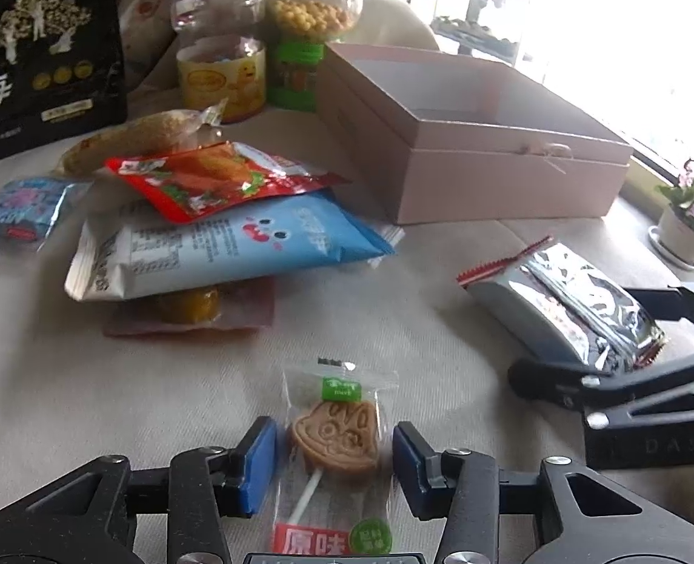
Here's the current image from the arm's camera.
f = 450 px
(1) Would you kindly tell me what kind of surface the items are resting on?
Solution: They are resting on a light, greyish-white surface that looks like a covered tabletop.
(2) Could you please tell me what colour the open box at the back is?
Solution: The open box is pale pink.
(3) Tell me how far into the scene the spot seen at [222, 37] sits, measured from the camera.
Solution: around 34.6 centimetres
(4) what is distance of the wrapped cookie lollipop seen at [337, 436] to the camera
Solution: around 14.5 centimetres
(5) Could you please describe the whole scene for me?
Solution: A dark gripper with two jaws is positioned around a clear-wrapped, face-shaped treat on a stick. Behind it are a pile of colourful snack packets, some containers and an open box, with another gripper holding a silvery packet on the right. Bright light comes in from the upper right, where a potted plant is partly visible at the edge.
